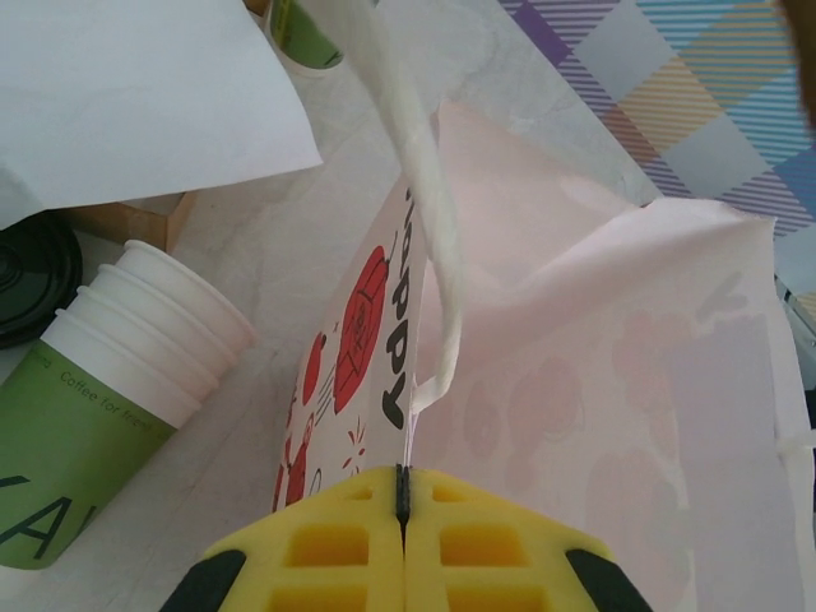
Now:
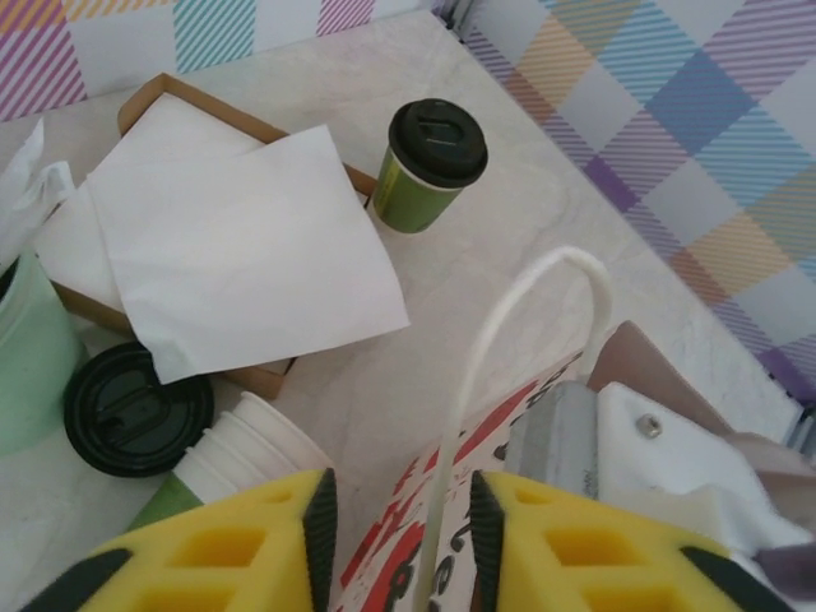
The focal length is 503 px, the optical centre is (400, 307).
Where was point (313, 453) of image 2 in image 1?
[208, 296]
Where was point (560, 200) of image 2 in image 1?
[488, 45]
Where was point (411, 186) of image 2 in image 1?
out of view
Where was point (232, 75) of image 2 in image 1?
out of view
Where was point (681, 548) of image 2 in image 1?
on the gripper
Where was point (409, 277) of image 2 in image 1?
[321, 121]
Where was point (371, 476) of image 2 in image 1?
[290, 338]
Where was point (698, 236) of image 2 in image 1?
[630, 89]
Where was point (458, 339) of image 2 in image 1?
[381, 191]
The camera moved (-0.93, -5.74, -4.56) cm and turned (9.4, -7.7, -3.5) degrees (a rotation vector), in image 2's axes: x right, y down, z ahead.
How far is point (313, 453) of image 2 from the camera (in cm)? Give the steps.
Match in image 1: (208, 296)
Lens distortion: small
With the camera's turn undone = (208, 296) rotated by (-9.4, 7.7, 3.5) degrees = (279, 368)
Shift in y = 368 - 453 = -85 px
Pixels from centre = 368 - 307 = 61 px
Depth = (focal length * move down - pixels from centre * move ahead) / shift = (503 * (-5.74) - 61 * (-4.56)) / (-85) = (-2887.22 - (-278.16)) / (-85) = -2609.06 / (-85) = 30.7 cm
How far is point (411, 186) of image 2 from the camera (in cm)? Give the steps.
Match in image 1: out of view, so can't triangulate
Estimated depth: about 42.3 cm
